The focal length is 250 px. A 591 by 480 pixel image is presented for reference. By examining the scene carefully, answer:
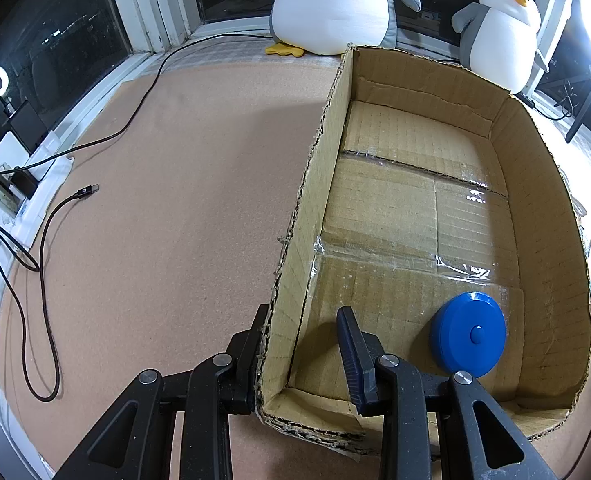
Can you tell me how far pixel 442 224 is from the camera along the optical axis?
15.1cm

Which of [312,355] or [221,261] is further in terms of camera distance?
[221,261]

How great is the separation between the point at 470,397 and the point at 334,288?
93mm

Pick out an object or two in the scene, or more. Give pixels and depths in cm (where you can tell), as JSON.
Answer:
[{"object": "tan mat", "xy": [173, 212], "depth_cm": 17.1}, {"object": "cardboard box", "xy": [439, 212], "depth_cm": 15.5}, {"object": "black cable", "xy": [39, 279]}]

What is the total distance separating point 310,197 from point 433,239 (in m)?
0.093

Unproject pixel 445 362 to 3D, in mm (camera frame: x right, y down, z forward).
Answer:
(76, 62, 100)

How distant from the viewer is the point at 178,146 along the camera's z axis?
203 millimetres

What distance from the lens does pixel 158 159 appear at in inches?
7.82

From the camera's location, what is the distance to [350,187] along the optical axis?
6.61 inches

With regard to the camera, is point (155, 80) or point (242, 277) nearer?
point (242, 277)

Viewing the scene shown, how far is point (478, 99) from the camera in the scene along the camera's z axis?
0.163m

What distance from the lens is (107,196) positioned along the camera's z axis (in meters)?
0.186

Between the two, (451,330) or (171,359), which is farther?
(171,359)

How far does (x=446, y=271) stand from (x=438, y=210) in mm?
46

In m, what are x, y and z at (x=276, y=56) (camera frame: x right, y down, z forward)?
(-0.029, -0.257, 0.283)

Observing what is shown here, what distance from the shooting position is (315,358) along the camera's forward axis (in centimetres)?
12.0

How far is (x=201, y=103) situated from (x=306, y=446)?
1.023 ft

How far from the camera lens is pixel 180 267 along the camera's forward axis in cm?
15.2
